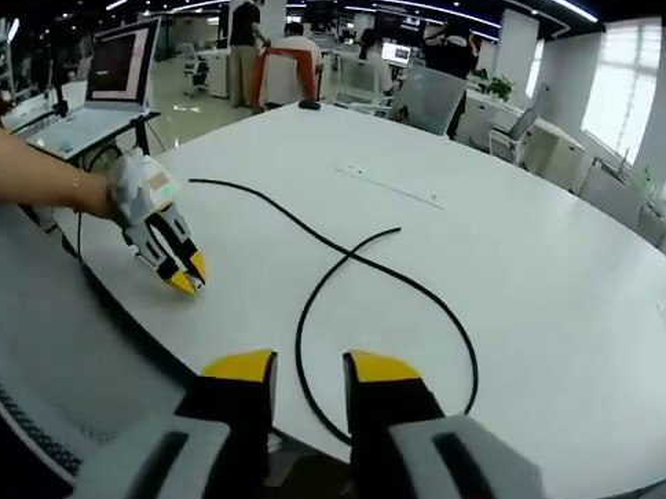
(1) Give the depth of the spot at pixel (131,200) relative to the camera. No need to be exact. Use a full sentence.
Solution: The spot at pixel (131,200) has a depth from the camera of 0.26 m.
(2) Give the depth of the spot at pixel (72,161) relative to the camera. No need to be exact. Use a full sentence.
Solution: The spot at pixel (72,161) has a depth from the camera of 0.38 m.
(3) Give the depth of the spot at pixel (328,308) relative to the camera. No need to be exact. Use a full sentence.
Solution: The spot at pixel (328,308) has a depth from the camera of 0.40 m.
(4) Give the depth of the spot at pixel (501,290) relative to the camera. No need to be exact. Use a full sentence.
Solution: The spot at pixel (501,290) has a depth from the camera of 0.47 m.
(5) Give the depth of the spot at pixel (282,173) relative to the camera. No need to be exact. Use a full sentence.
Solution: The spot at pixel (282,173) has a depth from the camera of 0.67 m.
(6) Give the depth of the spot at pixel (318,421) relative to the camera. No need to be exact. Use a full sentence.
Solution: The spot at pixel (318,421) has a depth from the camera of 0.28 m.
